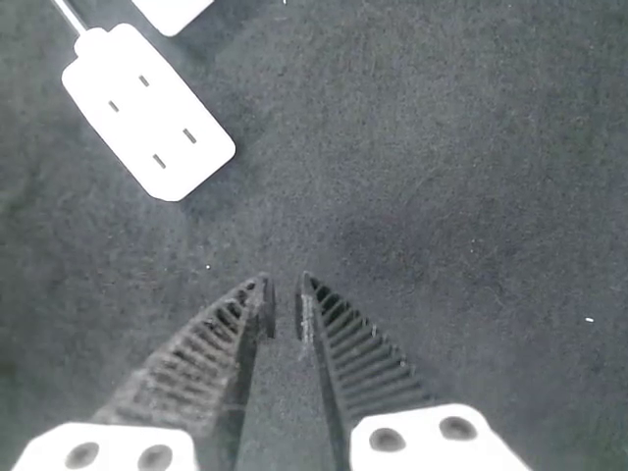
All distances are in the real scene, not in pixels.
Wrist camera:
What is the distance between point (x=91, y=64) and point (x=287, y=136), measured point to point? Answer in a sentence.
Going straight from point (x=91, y=64) to point (x=287, y=136) covers 2.5 in.

Check: point (x=91, y=64) nearer than 10 in to camera? Reply YES or NO.
YES

Determine the distance from the white double socket at (x=146, y=113) to point (x=190, y=423). Reply in plain English.
Straight-line distance, the white double socket at (x=146, y=113) to point (x=190, y=423): 3.8 in.

What distance is the white double socket at (x=146, y=113) from the camera at? Answer in a sentence.
Judging by eye, the white double socket at (x=146, y=113) is 5.4 in from the camera.

How far away does point (x=287, y=136) sit from the point where this was shot? Answer in a sentence.
Along the camera's viewing axis, point (x=287, y=136) is 6.0 in out.

In this picture, how far from the camera is point (x=190, y=423)? Answer in a sentence.
Looking through the camera, point (x=190, y=423) is about 3.1 in away.

